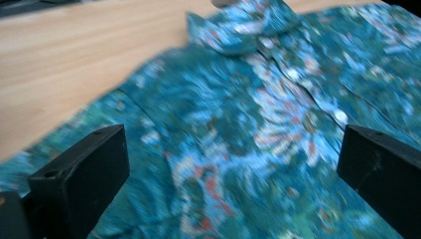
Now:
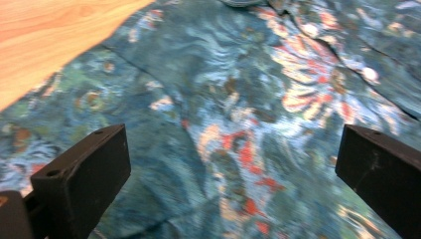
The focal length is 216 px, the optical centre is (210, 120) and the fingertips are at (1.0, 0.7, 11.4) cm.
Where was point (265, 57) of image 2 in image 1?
[247, 99]
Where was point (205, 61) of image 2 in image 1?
[194, 102]
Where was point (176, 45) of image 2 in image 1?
[171, 89]
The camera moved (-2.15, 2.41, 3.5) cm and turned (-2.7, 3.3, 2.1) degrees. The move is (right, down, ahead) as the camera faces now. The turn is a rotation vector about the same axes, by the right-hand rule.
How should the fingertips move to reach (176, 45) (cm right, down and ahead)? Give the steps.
Match in image 1: (171, 89)
Lens distortion: small
Corrected for the turn = (171, 89) rotated by (2.7, -3.3, -2.1) degrees = (156, 80)
Shift in y = 80 - 45 = 35 px
Pixels from centre = 80 - 120 = -40 px
Depth = (focal length · move down - pixels from centre · move ahead) / shift = (216 · 2.41 - (-40) · 3.5) / 35 = (520.56 - (-140)) / 35 = 660.56 / 35 = 18.9 cm
Right of the camera = (x - centre x) · depth / focal length = (176 - 210) · 18.9 / 216 = -3.0 cm
Down from the camera = (y - centre y) · depth / focal length = (45 - 120) · 18.9 / 216 = -6.6 cm
From the fingertips = (right, down, depth) - fingertips = (-3.0, -6.6, 18.9) - (1.0, 0.7, 11.4) = (-4.0, -7.3, 7.5) cm
Would closing now pinch that exact spot? no
